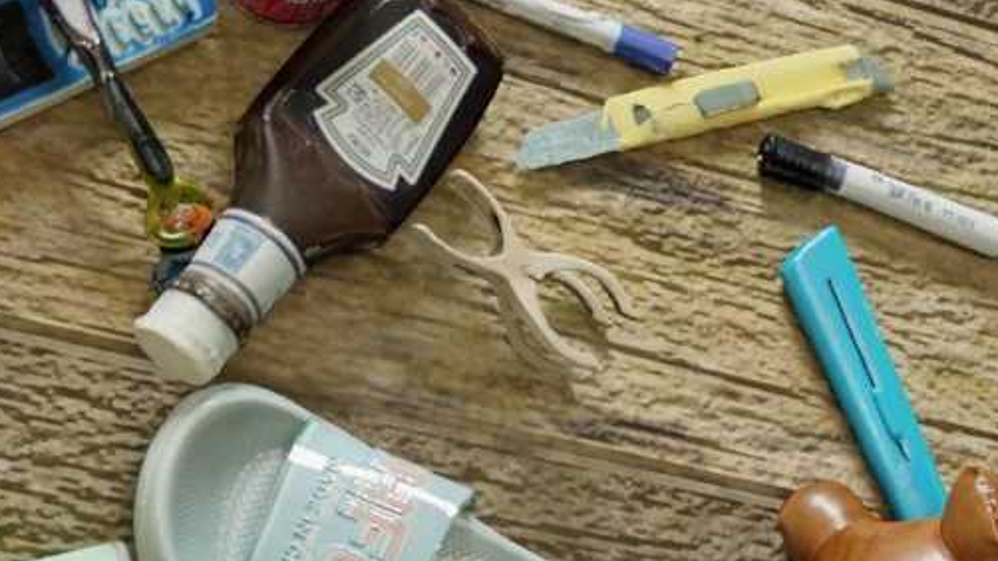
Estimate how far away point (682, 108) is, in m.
0.82
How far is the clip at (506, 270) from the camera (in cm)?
77.4
